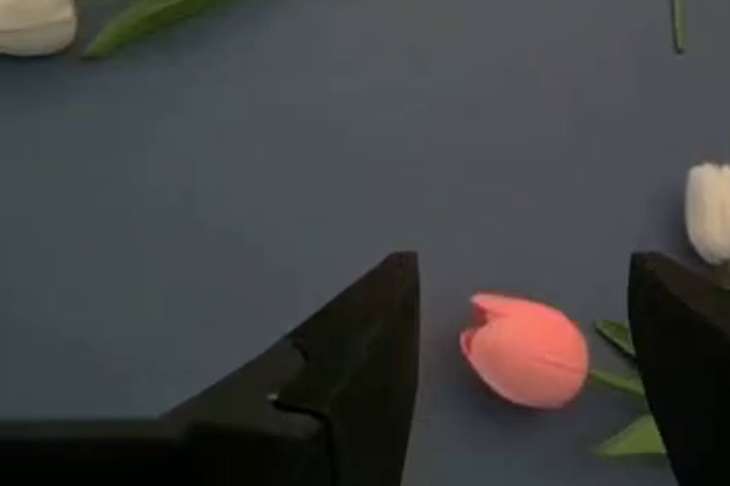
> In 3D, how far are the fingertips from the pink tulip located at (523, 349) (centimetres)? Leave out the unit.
12.3
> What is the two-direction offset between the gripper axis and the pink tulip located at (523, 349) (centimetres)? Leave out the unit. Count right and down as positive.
(0.9, 7.8)
